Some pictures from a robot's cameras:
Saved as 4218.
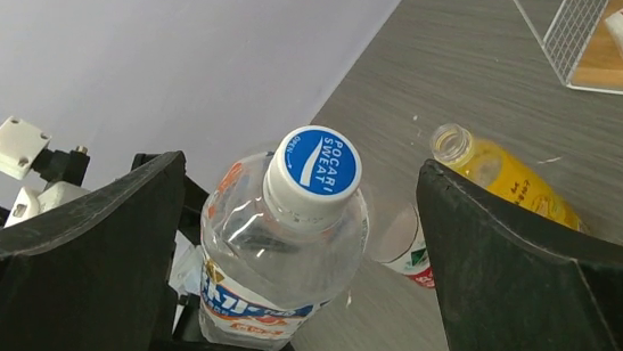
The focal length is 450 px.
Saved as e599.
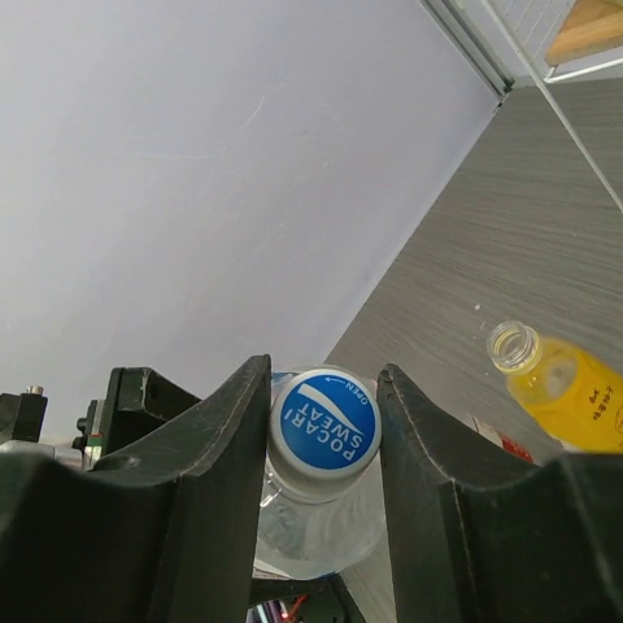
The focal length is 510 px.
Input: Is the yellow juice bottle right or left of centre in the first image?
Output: right
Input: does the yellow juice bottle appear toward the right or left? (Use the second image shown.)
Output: right
